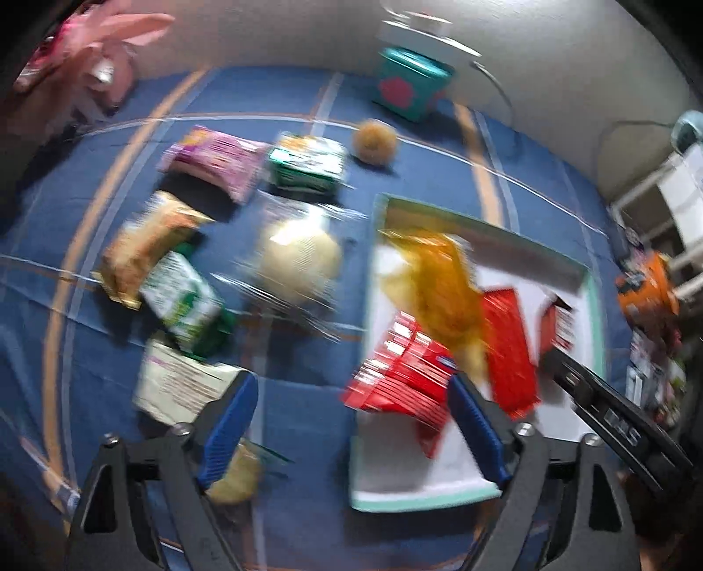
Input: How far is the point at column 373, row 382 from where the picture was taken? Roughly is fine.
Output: Roughly 0.15 m.
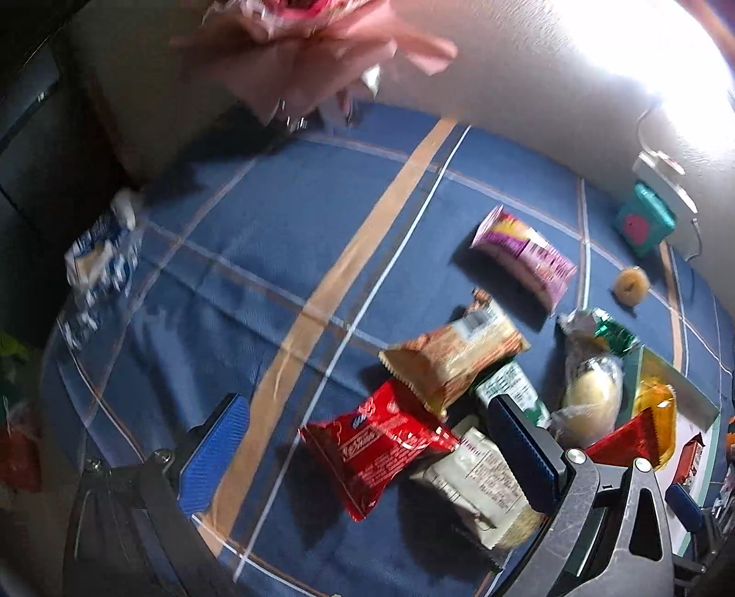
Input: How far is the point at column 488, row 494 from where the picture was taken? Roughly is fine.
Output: Roughly 0.15 m.
